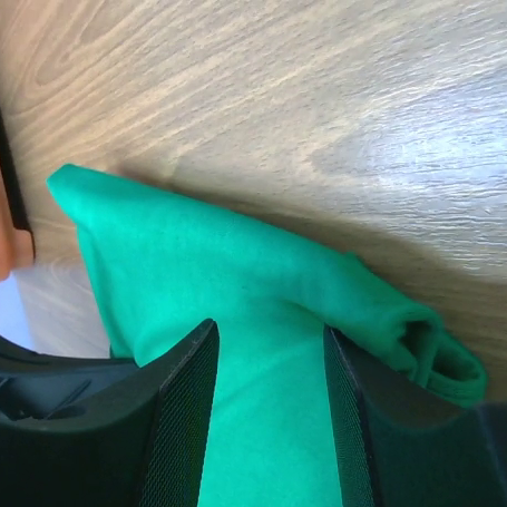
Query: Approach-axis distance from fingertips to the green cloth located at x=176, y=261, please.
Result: 0.055 meters.
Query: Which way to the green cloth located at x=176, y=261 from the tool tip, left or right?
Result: Left.
